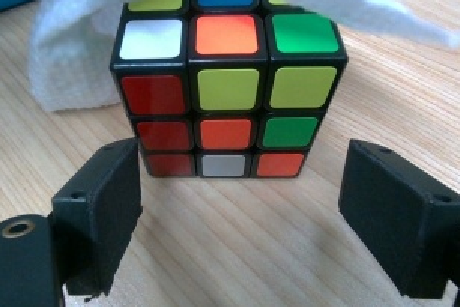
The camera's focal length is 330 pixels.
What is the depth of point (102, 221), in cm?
6.6
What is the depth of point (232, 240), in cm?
11.0
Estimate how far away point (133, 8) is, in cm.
7.9
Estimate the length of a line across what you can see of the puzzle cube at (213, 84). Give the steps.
Physical size ≈ 5.4 cm
Opposite edges: (116, 45), (318, 127)
Size in pixels = √((318 − 116)² + (127 − 45)²) = 218 px
